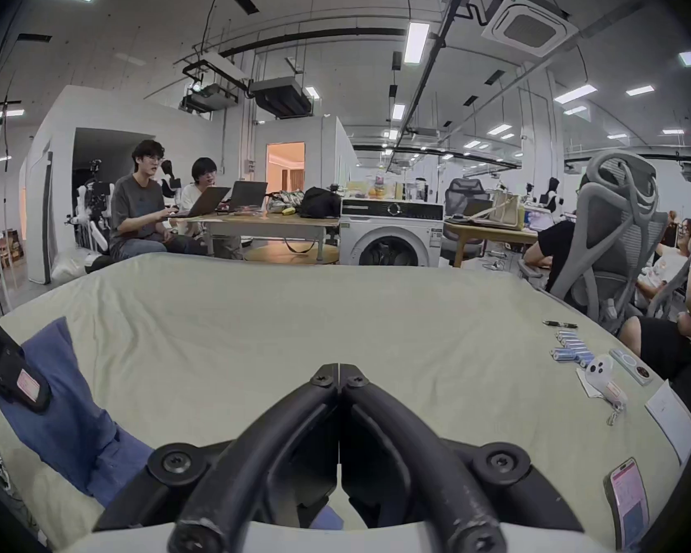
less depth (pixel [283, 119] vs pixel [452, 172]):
Pixel [283, 119]
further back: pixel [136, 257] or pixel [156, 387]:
Pixel [136, 257]
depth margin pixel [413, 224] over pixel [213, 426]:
100.3 centimeters
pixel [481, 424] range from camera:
25.0 centimeters
